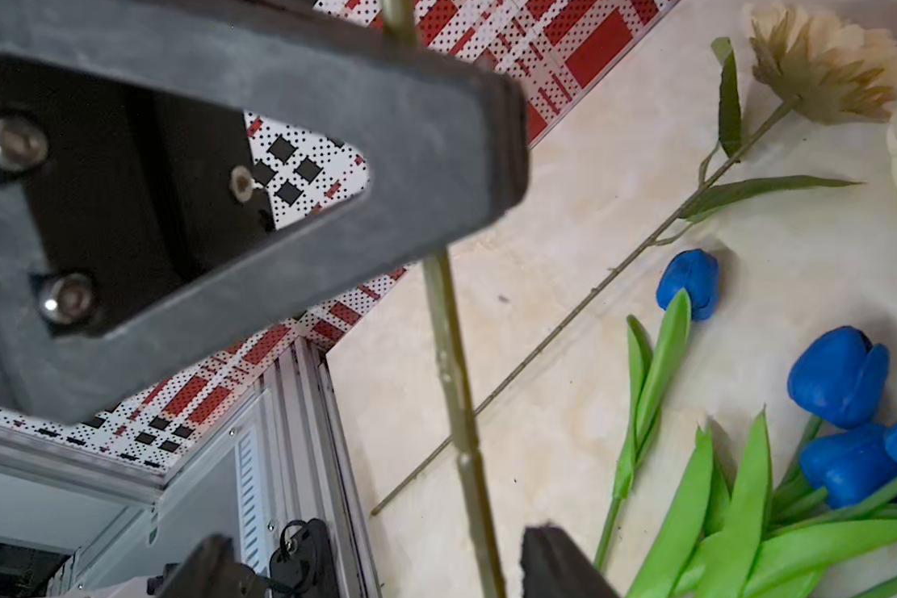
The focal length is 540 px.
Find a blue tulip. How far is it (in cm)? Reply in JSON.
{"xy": [840, 368], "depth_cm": 26.0}
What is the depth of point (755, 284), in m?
0.334
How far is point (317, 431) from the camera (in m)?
0.556
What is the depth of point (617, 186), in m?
0.440
